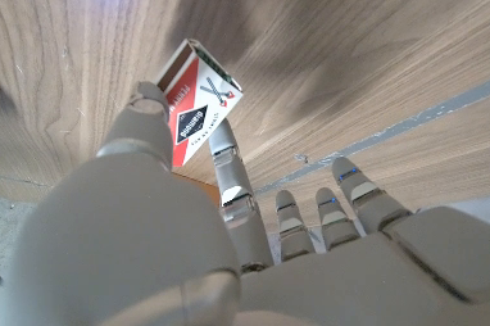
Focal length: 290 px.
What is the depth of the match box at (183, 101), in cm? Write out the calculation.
True size ≈ 3.2 cm
Opposite edges: (159, 82), (215, 127)
Size in pixels = √((215 − 159)² + (127 − 82)²) = 72 px
Depth = focal length × true size / size in pixels = 290 × 3.2 / 72 = 12.9 cm
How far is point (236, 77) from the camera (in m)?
0.212
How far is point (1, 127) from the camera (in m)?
0.323
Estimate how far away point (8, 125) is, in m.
0.316
